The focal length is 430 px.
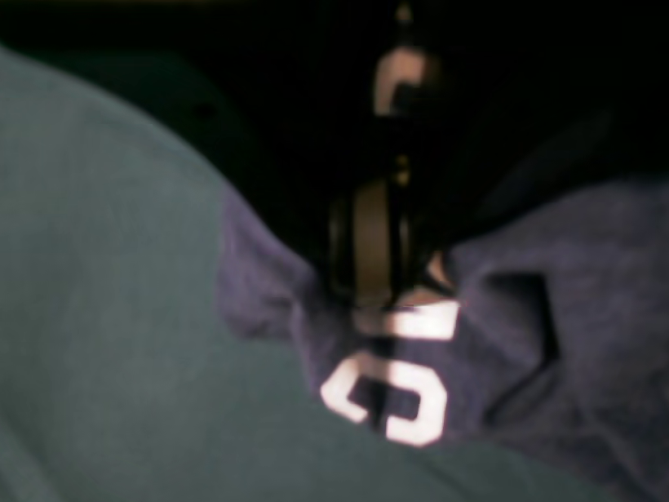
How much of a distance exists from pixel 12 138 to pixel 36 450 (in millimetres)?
90

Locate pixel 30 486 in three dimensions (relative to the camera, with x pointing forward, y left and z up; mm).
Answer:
(139, 90, -70)

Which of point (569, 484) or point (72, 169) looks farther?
point (569, 484)

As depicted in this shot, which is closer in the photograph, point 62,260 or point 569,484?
point 62,260

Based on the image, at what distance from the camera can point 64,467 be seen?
140 millimetres

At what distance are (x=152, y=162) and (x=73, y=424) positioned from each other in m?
0.08

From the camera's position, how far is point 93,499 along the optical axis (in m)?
0.14

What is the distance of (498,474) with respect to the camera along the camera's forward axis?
161 millimetres

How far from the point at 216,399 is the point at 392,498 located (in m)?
0.07

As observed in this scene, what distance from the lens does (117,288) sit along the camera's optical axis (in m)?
0.14

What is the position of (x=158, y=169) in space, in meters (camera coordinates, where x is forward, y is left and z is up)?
(0.134, 0.053, 0.025)

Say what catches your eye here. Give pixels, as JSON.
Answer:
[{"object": "heathered blue-grey cotton t-shirt", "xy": [599, 285]}]

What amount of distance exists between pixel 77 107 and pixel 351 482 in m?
0.14

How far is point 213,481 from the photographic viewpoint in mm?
146

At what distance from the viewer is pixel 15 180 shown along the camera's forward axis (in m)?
0.13

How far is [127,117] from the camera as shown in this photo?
0.13 metres

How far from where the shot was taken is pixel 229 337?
14.2cm
